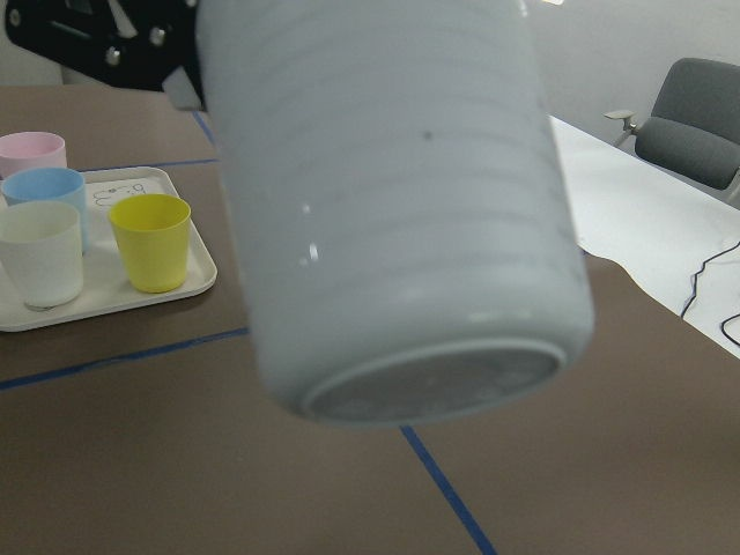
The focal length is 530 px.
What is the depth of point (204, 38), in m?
0.132
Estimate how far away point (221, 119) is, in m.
0.122
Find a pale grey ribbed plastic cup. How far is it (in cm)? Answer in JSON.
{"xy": [393, 207], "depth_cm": 9.3}
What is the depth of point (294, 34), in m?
0.106
